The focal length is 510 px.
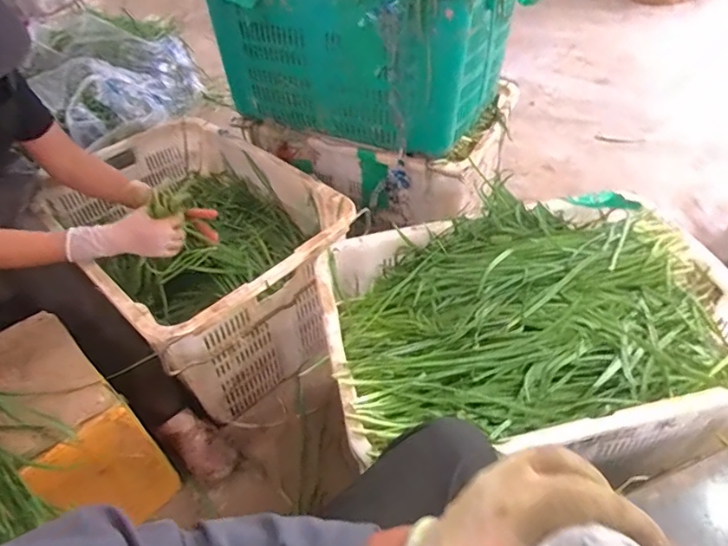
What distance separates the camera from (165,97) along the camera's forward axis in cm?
190.6

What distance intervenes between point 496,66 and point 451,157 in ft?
0.811

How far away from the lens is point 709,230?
1.524 metres

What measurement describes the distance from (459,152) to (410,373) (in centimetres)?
67.1

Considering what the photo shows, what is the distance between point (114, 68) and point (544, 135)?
5.207 ft

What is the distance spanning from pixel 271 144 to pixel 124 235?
53.3 cm

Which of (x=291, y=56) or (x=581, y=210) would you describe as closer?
(x=581, y=210)

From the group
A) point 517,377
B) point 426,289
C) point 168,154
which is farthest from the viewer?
point 168,154

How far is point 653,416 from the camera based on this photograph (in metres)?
0.704

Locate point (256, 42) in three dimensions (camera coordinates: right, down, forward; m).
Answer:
(-0.246, -0.531, 1.185)

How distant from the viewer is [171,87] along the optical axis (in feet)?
6.543

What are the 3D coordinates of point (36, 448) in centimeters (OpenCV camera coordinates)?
(-47.0, 25.2, 73.8)

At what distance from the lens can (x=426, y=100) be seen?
107.7cm

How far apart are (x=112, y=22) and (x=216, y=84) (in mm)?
622

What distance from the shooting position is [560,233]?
100.2cm

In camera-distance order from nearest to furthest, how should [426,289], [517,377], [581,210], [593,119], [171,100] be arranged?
[517,377]
[426,289]
[581,210]
[171,100]
[593,119]

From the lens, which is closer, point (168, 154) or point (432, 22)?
point (432, 22)

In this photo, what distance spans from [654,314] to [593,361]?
0.565ft

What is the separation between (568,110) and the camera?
221.2cm

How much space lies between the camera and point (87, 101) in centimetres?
150.8

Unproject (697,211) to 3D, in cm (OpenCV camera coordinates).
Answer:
(99.2, -18.4, 153.9)

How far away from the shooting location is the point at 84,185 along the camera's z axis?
1165mm
